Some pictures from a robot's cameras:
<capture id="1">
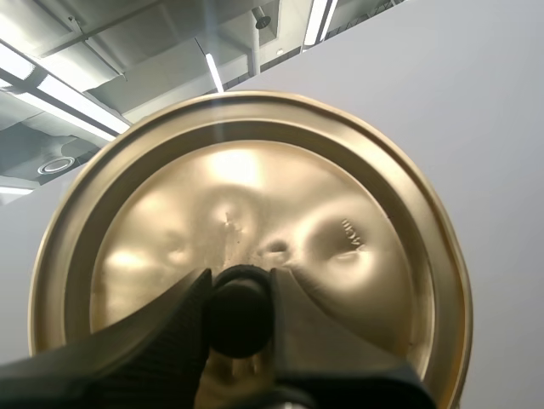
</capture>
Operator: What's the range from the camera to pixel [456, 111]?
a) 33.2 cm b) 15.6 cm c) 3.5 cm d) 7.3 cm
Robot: a
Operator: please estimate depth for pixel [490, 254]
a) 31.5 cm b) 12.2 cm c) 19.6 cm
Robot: a
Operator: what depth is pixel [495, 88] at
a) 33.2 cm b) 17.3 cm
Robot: a
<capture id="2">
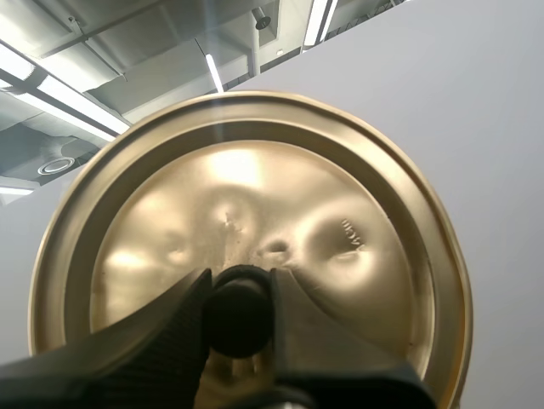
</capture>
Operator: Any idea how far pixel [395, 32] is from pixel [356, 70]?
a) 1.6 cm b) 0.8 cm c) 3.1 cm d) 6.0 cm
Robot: d
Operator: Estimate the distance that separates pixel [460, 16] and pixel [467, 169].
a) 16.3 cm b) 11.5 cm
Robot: a
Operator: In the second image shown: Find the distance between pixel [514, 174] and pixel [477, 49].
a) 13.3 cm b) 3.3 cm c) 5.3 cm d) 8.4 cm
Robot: a
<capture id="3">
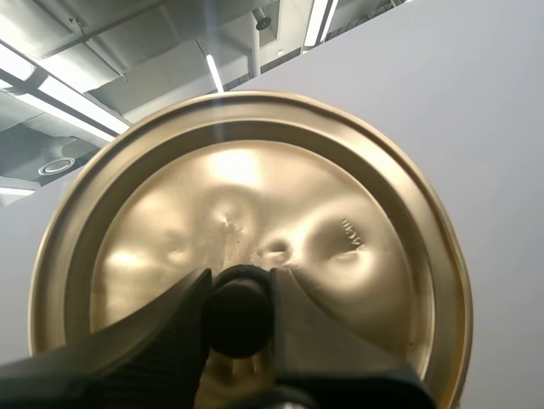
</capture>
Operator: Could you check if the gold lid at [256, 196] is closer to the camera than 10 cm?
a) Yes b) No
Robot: b
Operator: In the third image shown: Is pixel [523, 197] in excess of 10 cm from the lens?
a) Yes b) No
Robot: a
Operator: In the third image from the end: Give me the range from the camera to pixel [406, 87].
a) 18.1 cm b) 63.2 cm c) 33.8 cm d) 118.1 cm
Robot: c
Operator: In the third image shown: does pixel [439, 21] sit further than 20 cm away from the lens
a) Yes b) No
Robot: a
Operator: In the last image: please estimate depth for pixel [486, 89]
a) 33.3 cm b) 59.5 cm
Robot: a
